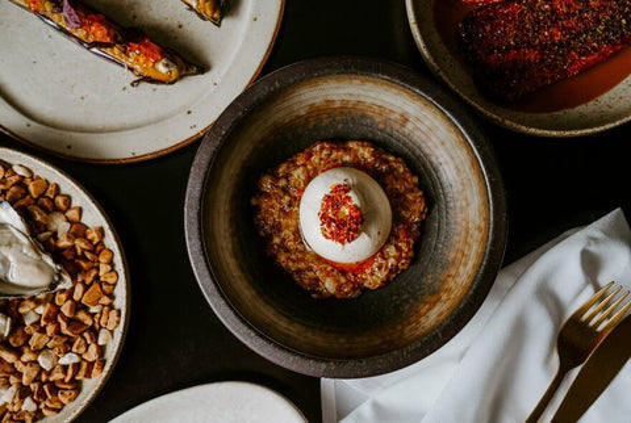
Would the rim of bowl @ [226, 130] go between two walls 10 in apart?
Yes

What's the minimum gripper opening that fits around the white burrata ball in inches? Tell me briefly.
The estimated width of the white burrata ball is 2.6 in.

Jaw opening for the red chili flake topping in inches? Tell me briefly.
The real width of the red chili flake topping is roughly 1.1 in.

